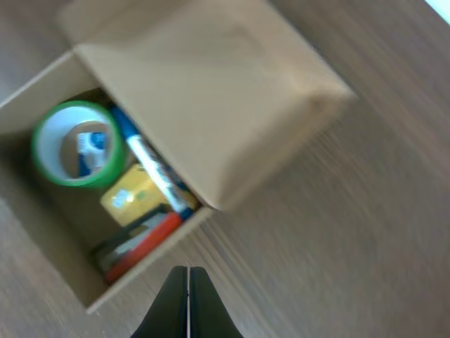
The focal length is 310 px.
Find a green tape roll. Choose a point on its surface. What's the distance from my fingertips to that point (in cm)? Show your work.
Where the fingertips would meet: at (189, 280), depth: about 9.5 cm
Green tape roll: at (75, 113), depth: about 33.6 cm
Forward = object depth - fingertip depth = 33.6 - 9.5 = 24.1 cm
Right of the fingertips: about -12.7 cm
Down from the fingertips: about -9.6 cm
Straight-line distance = sqrt(forward^2 + right^2 + down^2) = sqrt(24.1^2 + (-12.7)^2 + (-9.6)^2) = 28.9 cm
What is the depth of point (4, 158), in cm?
32.2
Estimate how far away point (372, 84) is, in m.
0.371
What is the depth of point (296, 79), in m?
0.270
